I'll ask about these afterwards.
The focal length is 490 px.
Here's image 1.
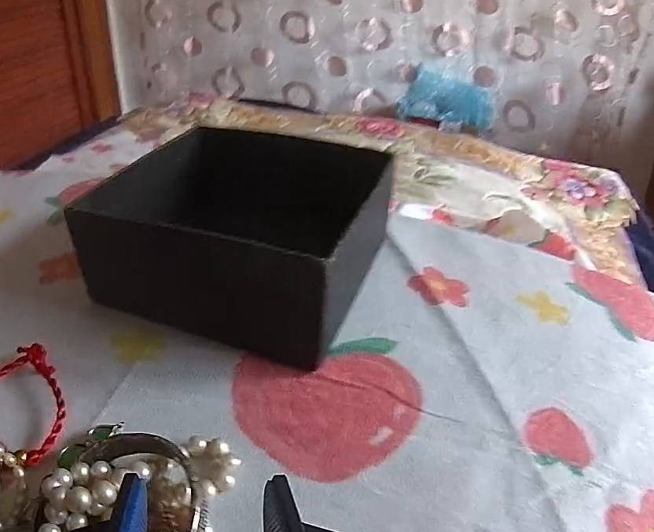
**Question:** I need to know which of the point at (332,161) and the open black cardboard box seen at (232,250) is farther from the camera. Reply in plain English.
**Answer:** The point at (332,161), it's more distant.

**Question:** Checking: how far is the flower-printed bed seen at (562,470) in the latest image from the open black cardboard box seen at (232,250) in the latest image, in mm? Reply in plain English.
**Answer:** roughly 160mm

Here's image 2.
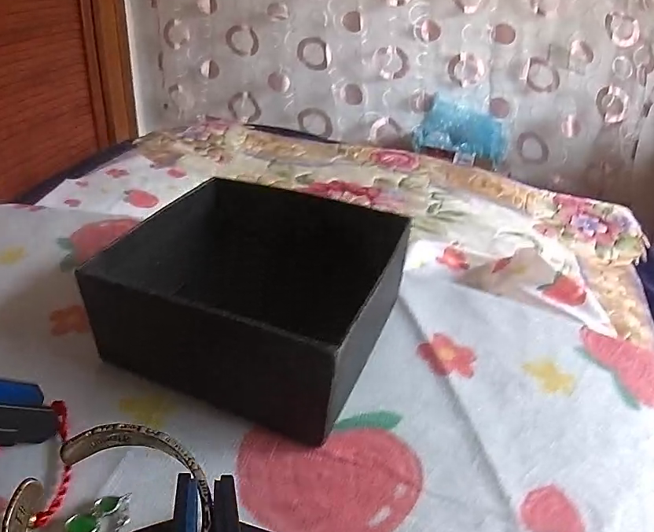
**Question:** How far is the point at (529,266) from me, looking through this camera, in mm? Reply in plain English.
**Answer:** Around 771mm.

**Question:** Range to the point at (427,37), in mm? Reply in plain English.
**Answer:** 1816mm.

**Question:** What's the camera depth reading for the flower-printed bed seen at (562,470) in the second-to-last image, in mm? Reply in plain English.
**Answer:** Depth: 171mm.

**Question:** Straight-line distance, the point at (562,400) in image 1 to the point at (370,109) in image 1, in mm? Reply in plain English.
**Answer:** Looks like 1988mm.

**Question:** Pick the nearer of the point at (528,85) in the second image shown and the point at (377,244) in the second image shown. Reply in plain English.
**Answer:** Going with the point at (377,244) in the second image shown.

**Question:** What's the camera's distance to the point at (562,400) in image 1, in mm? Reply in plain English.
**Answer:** About 203mm from the camera.

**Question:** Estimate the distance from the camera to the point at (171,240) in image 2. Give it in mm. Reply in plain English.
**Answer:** That's 267mm.

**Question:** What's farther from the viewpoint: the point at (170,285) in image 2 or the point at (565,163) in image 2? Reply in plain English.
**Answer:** The point at (565,163) in image 2 lies farther out.

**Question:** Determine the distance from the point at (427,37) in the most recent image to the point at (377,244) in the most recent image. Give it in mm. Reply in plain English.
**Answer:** The distance is about 1852mm.

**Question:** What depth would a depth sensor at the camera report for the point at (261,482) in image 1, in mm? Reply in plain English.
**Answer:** 156mm.

